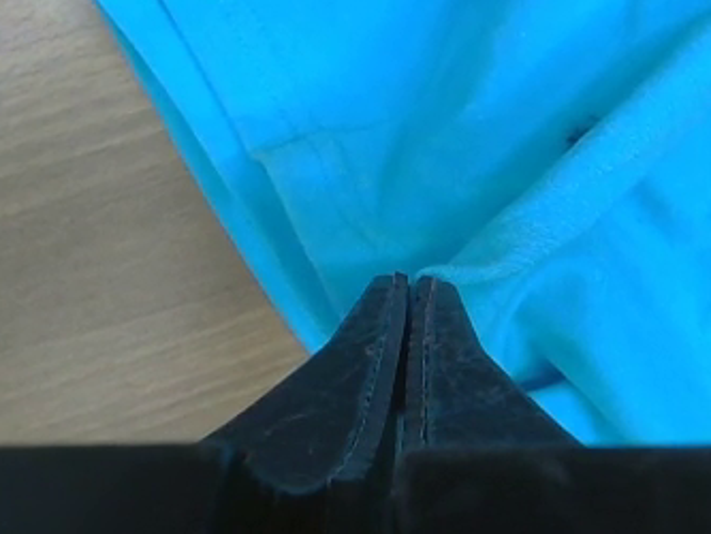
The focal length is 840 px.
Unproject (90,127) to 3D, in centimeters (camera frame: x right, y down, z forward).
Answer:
(-6.8, -3.6, 22.2)

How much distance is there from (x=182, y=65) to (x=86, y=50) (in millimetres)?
25

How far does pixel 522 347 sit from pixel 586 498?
0.21m

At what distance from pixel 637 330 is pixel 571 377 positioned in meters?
0.03

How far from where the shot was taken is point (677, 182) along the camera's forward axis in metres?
0.24

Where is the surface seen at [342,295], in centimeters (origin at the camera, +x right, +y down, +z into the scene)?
(-0.3, 0.8, 23.0)

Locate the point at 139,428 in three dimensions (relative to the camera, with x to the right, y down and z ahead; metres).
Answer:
(-0.060, 0.045, 0.248)

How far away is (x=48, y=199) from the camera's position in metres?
0.23

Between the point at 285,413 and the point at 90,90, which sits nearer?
the point at 285,413

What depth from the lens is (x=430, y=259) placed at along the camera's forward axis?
229 millimetres

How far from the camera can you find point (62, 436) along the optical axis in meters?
0.25

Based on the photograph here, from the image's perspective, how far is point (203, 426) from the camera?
25.0 cm

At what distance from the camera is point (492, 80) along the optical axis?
0.702 feet

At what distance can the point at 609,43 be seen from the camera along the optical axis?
0.706 feet

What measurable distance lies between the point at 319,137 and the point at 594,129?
7.4cm

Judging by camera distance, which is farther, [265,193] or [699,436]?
[699,436]

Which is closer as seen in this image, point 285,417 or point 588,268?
point 285,417

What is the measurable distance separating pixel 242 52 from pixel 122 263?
2.60 inches

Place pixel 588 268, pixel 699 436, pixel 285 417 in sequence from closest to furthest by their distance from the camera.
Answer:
pixel 285 417 → pixel 588 268 → pixel 699 436

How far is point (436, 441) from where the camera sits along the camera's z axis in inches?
3.06

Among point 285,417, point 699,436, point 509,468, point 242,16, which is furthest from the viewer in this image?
point 699,436

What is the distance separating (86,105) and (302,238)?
65 mm

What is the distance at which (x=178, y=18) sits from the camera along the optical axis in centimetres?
21.0
